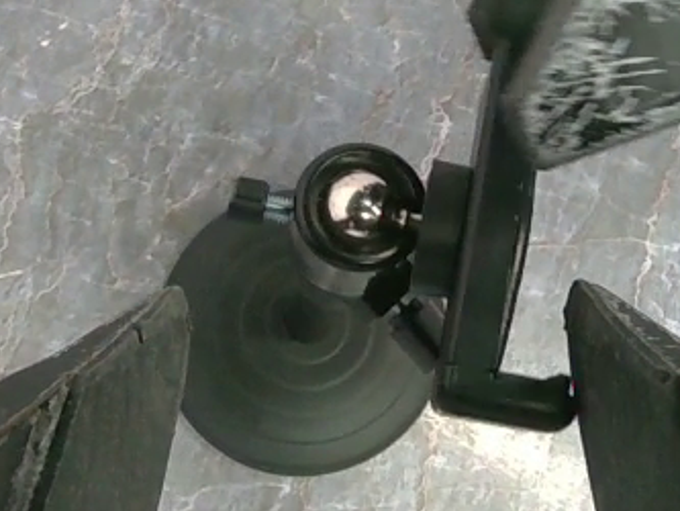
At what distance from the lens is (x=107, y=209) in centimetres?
32.9

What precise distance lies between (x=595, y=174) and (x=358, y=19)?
0.425 ft

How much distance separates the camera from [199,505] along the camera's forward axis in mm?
306

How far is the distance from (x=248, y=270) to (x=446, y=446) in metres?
0.105

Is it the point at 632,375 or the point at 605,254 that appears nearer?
the point at 632,375

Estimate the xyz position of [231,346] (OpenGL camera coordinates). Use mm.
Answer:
(-40, -34, -304)

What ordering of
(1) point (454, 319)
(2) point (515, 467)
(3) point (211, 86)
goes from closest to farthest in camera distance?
(1) point (454, 319)
(2) point (515, 467)
(3) point (211, 86)

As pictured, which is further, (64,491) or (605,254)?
(605,254)

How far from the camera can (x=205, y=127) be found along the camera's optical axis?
1.123ft

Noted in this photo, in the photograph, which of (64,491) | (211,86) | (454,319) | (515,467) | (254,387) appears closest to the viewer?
(64,491)

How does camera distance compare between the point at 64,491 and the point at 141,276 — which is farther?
the point at 141,276

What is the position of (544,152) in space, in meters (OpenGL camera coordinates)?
(0.029, 0.015, -0.112)

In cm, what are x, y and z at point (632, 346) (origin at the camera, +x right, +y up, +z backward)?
(4.1, -1.3, -11.0)

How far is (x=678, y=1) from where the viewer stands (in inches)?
3.90

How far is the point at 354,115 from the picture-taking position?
351mm

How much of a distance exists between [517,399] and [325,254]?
0.044m

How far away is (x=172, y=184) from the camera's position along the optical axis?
1.098 ft

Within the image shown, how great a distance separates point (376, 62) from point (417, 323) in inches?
8.99

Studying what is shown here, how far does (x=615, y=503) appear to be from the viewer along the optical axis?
0.392 ft

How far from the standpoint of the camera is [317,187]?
0.153 metres

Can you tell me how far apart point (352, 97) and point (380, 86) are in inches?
0.56

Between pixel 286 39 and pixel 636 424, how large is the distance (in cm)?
28.2

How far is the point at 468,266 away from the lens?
13.7 centimetres
